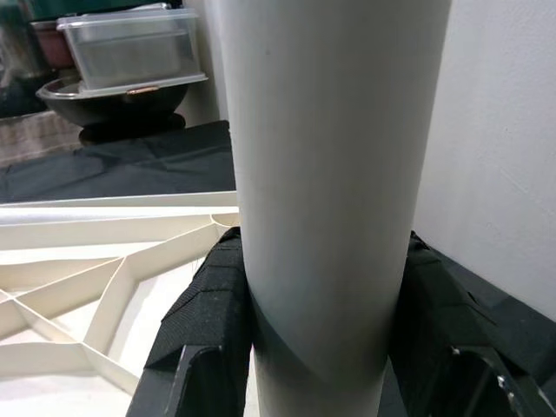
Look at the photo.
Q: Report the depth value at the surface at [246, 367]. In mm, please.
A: Approximately 71 mm.
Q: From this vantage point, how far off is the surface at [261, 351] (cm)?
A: Approximately 7.6 cm.
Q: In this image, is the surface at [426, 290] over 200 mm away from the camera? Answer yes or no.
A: No.
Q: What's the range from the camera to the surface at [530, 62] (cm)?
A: Approximately 26.7 cm.
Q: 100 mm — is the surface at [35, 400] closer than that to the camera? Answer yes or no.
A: No.
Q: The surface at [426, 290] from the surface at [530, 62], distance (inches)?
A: Approximately 11.3 in.
